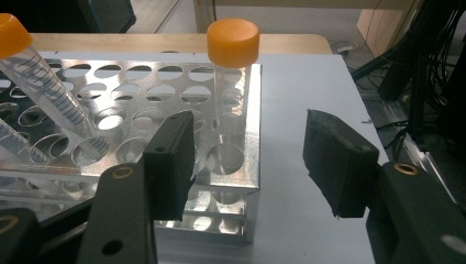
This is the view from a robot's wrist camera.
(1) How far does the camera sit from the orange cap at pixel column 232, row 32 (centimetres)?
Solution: 9.0
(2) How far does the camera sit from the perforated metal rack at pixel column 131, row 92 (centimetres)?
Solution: 15.4
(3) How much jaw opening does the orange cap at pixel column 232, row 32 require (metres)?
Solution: 0.020
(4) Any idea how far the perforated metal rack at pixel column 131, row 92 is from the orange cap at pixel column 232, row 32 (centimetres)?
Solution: 9.2
